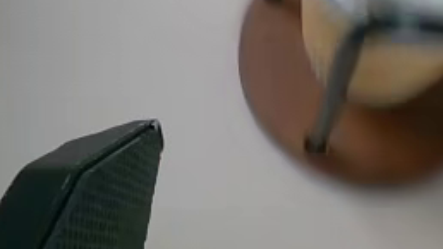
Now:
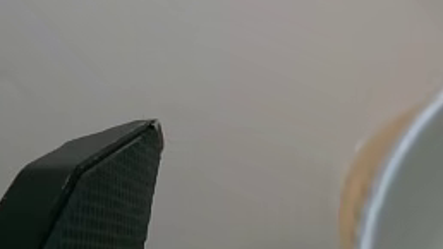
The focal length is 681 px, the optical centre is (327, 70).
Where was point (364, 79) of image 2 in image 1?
out of view
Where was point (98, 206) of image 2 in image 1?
on the gripper
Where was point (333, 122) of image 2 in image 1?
out of view
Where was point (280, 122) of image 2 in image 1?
out of view
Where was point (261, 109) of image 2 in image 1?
out of view
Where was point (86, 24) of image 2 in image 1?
out of view
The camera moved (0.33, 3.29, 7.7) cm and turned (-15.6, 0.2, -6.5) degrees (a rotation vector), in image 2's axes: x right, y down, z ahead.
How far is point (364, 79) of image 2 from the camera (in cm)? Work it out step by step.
Match in image 1: out of view, so can't triangulate
Estimated depth ~ 19.1 cm
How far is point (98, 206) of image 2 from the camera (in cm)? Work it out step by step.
Match in image 1: it moves with the camera, so can't triangulate
Estimated depth ~ 7.7 cm
